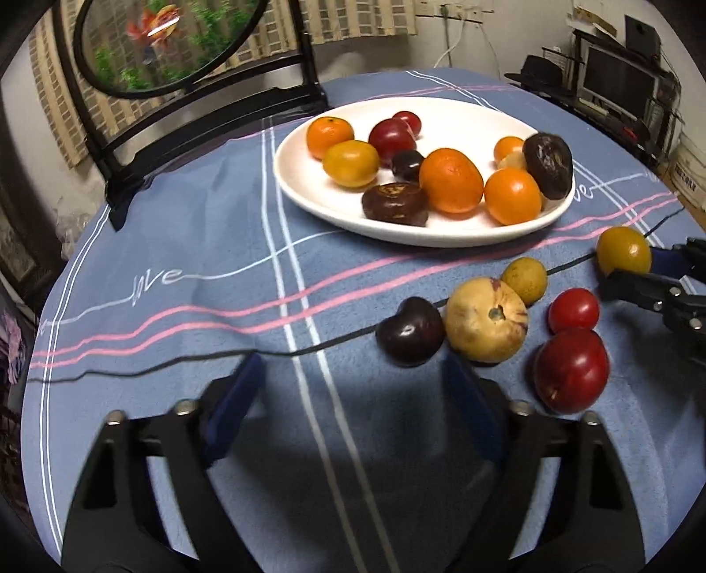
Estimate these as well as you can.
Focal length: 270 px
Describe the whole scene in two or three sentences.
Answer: A table covered with a blue cloth with white, pink and black lines holds a white plate of assorted fruit, with more fruit lying on the cloth in front of it. Black gripper fingers reach in from the bottom, and another gripper on the right is by a yellowish fruit. A black chair, a patterned curtain and a screen on a stand can be seen in the background.
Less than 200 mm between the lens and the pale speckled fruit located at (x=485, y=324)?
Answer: Yes
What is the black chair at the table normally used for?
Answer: Sitting on
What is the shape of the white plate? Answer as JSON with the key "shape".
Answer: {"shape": "oval"}
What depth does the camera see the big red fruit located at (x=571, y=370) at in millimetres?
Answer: 77
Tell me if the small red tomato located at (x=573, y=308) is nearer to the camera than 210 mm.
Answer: Yes
